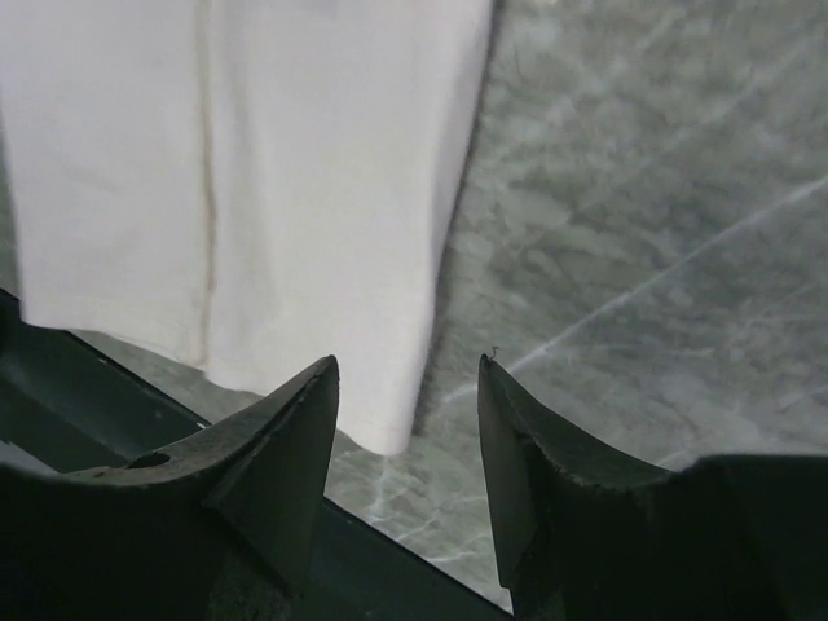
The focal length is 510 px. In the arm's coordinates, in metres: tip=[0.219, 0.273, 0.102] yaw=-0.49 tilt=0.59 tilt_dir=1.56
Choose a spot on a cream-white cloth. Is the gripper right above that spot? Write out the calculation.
Cream-white cloth: pixel (234, 168)
Spot straight below the gripper: (471, 285)
Error right in the image ~ -0.113 m
Error up in the image ~ 0.048 m
Image right, in the arm's axes = (cos(yaw), sin(yaw)) = (cos(-0.49), sin(-0.49)) = (0.882, -0.471)
Image up, in the arm's axes = (-sin(yaw), cos(yaw)) = (0.471, 0.882)
Move = error right * image right + error up * image up = -0.113 * (0.882, -0.471) + 0.048 * (0.471, 0.882) = (-0.077, 0.096) m
Goal = tip + move = (0.219, 0.273) + (-0.077, 0.096) = (0.142, 0.369) m
Length of the move = sqrt((-0.077)**2 + 0.096**2) = 0.123 m
Lined up (within 0.02 m)? 0.123 >= 0.02, so no
